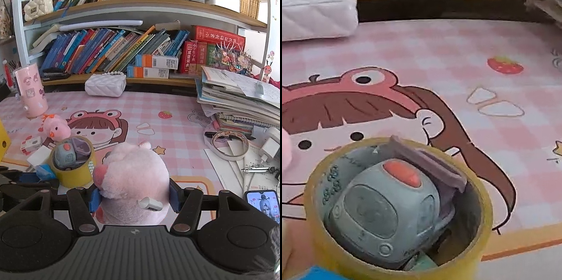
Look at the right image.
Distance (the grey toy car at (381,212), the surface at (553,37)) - 417 mm.
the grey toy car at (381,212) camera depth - 145 mm.
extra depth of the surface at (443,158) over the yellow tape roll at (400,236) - 45 mm.
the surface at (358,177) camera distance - 154 mm.
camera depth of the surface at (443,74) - 362 mm.
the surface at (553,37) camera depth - 479 mm.
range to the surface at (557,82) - 374 mm.
